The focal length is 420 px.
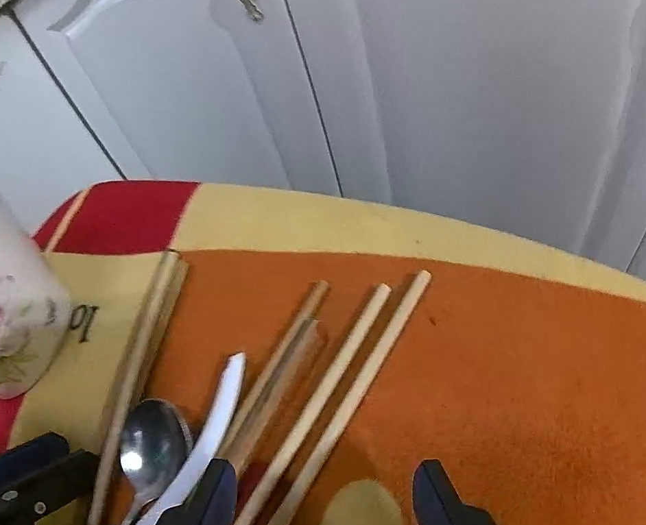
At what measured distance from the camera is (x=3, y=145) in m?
0.52

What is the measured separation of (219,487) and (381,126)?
495 millimetres

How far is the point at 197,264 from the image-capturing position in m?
0.23

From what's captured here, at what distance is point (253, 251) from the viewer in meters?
0.22

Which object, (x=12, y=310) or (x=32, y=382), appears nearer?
(x=12, y=310)

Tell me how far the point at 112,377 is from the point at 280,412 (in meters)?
0.10

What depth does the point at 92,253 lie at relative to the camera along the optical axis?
0.865 feet

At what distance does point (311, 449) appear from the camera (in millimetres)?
146

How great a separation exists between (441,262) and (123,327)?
167mm

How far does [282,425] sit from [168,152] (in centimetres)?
65.4

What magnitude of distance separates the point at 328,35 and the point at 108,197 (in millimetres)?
297

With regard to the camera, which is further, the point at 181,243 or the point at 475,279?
the point at 181,243

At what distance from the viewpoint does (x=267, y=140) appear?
0.61m

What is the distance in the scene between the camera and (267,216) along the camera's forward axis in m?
0.24

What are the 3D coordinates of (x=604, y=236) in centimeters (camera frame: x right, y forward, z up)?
(38.3, 49.1, 5.9)

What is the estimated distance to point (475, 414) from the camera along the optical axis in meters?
0.14

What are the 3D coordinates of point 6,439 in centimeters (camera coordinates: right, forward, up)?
(-19.1, 18.4, -9.3)

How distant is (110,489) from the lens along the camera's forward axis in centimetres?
15.2

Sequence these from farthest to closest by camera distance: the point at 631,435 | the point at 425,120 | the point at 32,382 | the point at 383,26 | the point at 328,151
1. the point at 328,151
2. the point at 425,120
3. the point at 383,26
4. the point at 32,382
5. the point at 631,435

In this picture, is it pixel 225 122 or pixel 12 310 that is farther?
pixel 225 122

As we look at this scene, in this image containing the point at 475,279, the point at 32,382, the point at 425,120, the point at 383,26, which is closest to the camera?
the point at 475,279

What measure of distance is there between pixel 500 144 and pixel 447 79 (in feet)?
0.34

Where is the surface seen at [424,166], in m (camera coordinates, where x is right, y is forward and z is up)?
(0.133, 0.546, 0.132)
